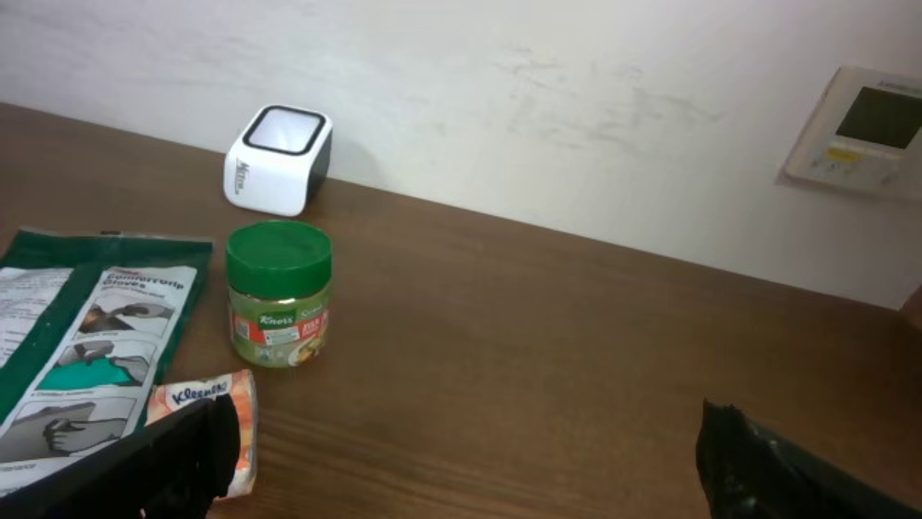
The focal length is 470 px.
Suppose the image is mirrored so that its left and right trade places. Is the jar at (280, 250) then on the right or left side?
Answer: right
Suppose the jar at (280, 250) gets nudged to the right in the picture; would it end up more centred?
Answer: yes
